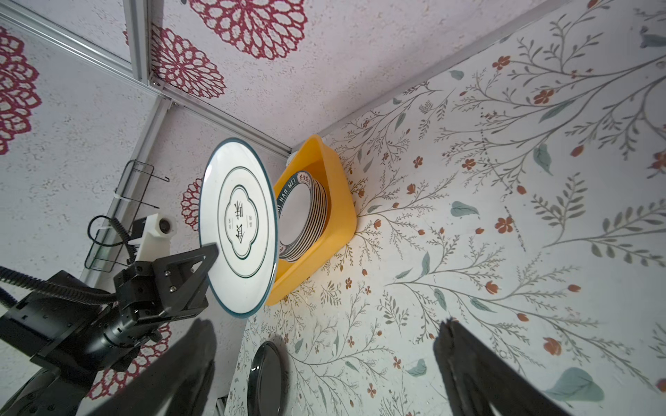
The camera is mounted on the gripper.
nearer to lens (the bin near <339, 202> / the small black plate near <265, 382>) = The bin.
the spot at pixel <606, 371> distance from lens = 0.164 meters.
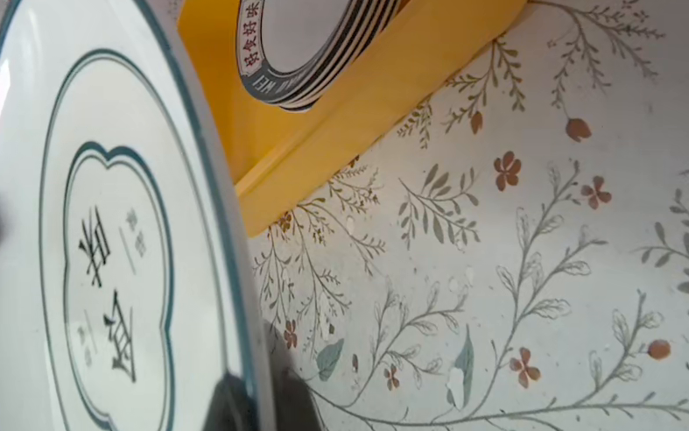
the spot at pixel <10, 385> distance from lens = 0.208 meters.
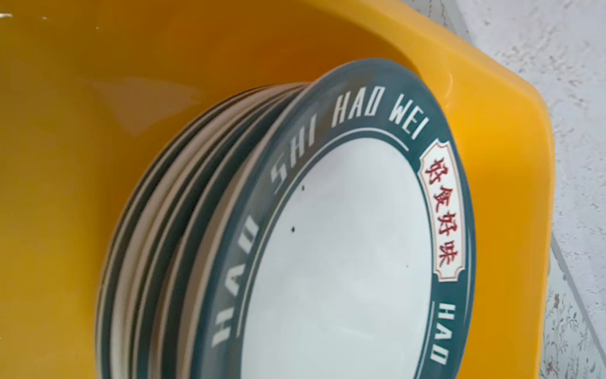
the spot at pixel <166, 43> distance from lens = 0.153 meters.
